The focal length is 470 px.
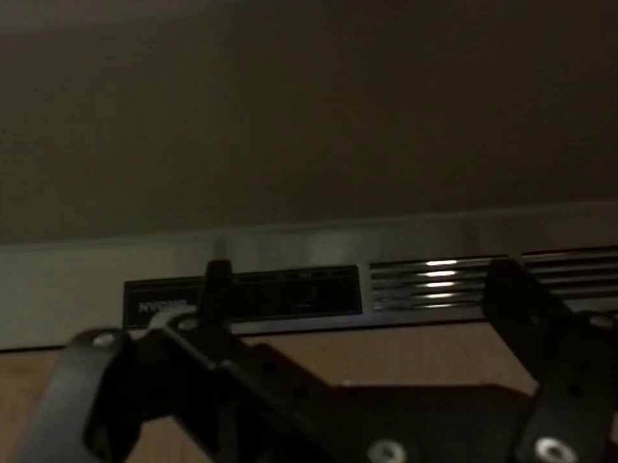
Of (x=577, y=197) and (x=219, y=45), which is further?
(x=577, y=197)

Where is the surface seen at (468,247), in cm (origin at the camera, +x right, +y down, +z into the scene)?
(9.6, 1.0, 29.4)

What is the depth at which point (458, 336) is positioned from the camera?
0.282 metres

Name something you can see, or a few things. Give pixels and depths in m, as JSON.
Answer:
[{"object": "black rectangular panel", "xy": [296, 292], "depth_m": 0.286}]

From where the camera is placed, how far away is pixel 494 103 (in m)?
0.249

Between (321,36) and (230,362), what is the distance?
169 mm

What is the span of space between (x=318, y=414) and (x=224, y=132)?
0.192 metres

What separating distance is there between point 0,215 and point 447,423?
0.940ft

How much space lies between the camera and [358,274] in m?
0.289

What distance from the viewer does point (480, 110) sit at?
25.0 centimetres

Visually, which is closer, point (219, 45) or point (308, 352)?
point (219, 45)

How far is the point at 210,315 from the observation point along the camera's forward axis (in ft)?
0.393

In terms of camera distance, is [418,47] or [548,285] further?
[548,285]

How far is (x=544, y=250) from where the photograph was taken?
29.4cm

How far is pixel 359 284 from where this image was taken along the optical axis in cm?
28.7

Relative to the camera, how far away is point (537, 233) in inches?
11.69

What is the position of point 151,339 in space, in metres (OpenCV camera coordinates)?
(-0.039, 0.027, 0.114)

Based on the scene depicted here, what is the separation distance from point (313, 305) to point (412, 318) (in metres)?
0.059
